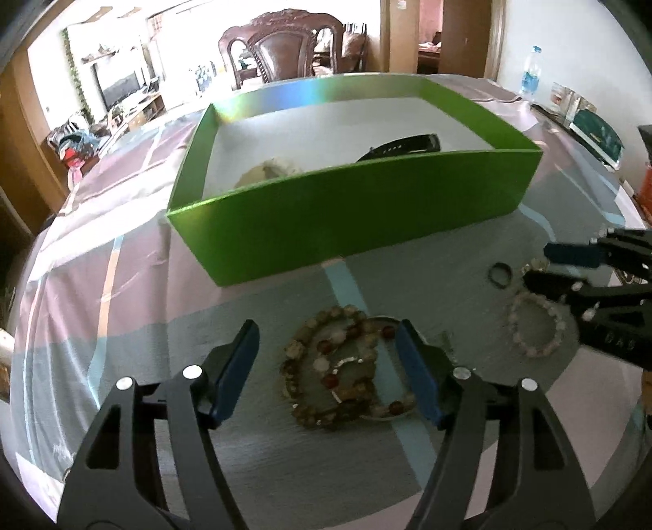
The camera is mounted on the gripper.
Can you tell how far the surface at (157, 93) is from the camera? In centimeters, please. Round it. Around 296 centimetres.
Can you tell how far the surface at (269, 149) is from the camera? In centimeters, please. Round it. Around 27 centimetres.
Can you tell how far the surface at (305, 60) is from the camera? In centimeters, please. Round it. Around 68 centimetres.
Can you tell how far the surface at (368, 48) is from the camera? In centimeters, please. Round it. Around 169 centimetres.
